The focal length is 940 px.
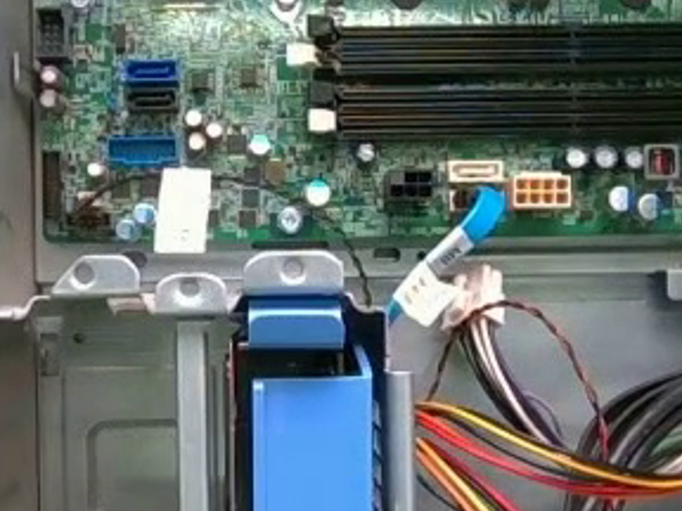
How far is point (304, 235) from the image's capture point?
30.6 cm

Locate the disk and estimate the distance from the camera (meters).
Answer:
[311,427], 0.163 meters

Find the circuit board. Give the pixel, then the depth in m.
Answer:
[223,3], 0.306 m

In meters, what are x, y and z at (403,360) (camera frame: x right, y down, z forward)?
(0.021, 0.035, 0.314)

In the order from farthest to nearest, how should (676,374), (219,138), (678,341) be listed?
1. (678,341)
2. (219,138)
3. (676,374)

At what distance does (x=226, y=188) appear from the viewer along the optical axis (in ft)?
0.995

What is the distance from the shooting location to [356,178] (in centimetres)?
30.6

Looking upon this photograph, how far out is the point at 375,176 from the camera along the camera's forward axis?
0.306 meters

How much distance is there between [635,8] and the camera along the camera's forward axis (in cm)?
31.6

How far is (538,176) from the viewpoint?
30.0 centimetres

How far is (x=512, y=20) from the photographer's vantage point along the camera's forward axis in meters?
0.314

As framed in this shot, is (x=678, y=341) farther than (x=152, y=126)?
Yes

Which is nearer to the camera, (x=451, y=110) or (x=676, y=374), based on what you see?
(x=676, y=374)

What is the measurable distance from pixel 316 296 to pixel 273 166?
0.144 m

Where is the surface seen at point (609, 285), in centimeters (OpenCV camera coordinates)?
(9.0, 1.0, 32.3)

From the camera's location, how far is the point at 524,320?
1.049 ft

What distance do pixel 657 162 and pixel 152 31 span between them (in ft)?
0.550

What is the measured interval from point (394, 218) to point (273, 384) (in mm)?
152

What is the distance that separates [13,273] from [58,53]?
7.1cm
